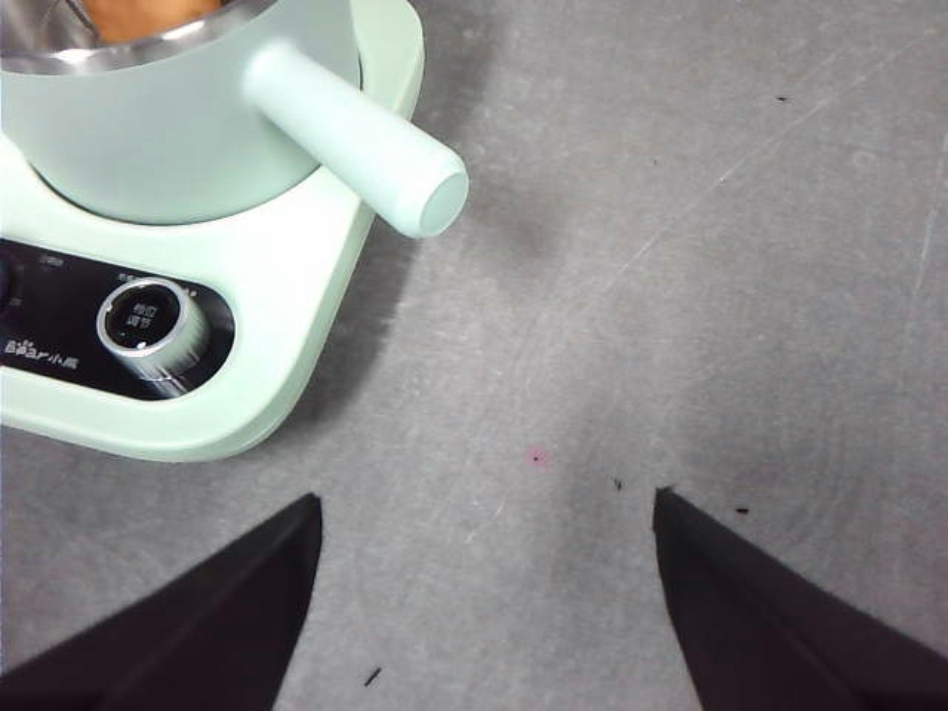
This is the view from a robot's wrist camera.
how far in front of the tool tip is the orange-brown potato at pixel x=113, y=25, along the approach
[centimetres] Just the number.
17.3
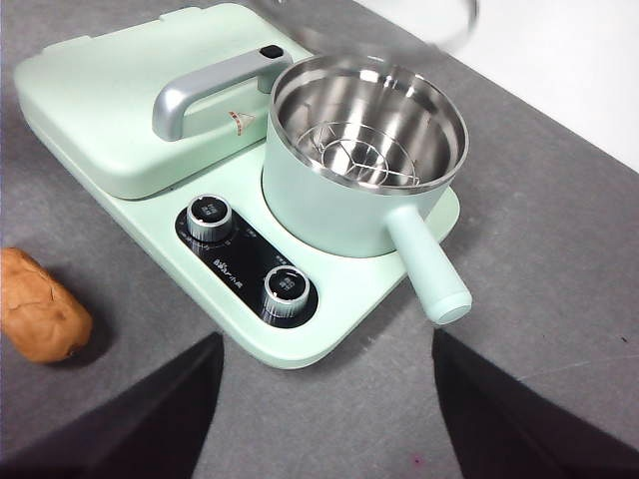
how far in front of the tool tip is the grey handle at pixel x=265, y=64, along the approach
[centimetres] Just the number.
30.2
